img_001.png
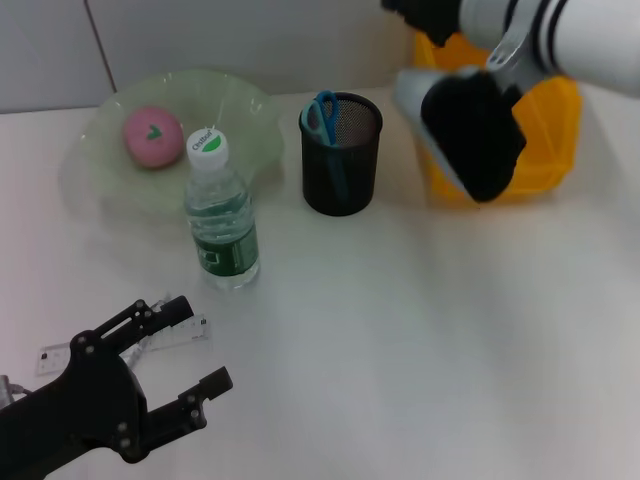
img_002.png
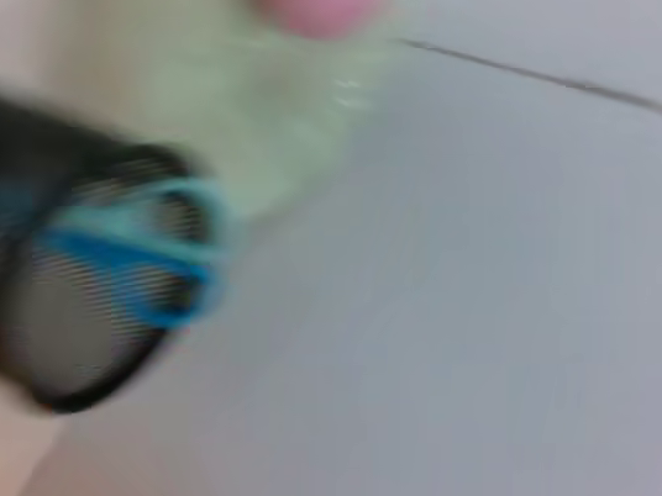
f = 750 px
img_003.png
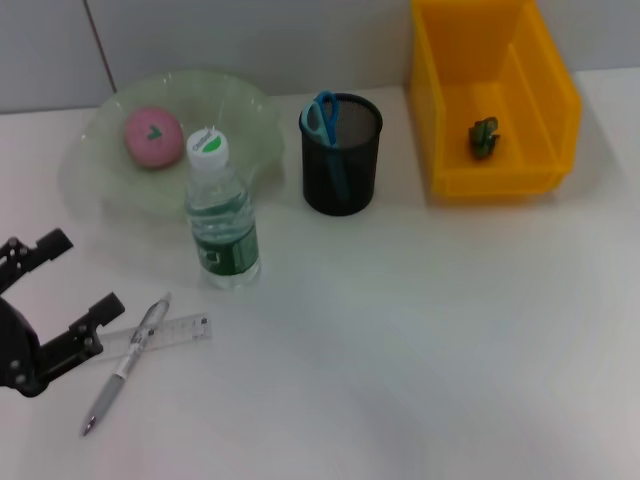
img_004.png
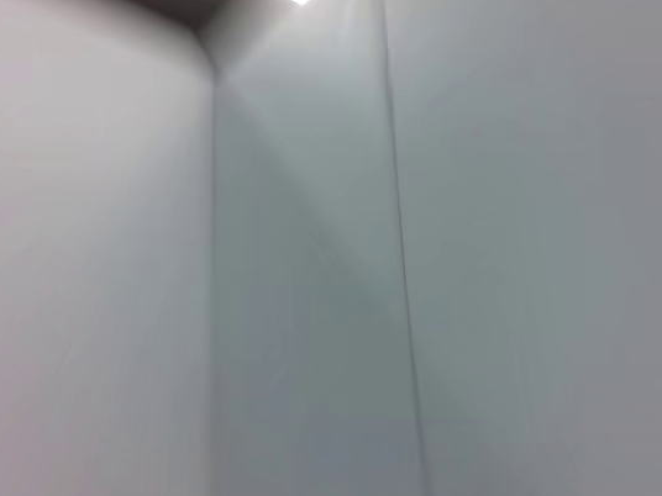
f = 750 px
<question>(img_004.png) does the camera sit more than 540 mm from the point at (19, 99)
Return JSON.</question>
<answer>{"value": true}</answer>
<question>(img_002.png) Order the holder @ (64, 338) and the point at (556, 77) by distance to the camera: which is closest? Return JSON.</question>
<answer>{"value": "holder @ (64, 338)"}</answer>
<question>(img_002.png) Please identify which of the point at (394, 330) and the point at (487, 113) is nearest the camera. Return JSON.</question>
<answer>{"value": "point at (394, 330)"}</answer>
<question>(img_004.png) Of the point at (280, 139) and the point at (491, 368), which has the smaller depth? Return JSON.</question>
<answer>{"value": "point at (491, 368)"}</answer>
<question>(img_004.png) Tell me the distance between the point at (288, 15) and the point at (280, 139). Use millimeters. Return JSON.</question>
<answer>{"value_mm": 181}</answer>
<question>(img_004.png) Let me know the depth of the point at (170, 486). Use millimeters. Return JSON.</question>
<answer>{"value_mm": 932}</answer>
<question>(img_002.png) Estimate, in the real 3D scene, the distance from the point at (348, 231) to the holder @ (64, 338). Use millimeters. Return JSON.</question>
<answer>{"value_mm": 234}</answer>
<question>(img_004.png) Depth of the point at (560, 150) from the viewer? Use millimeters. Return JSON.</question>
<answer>{"value_mm": 637}</answer>
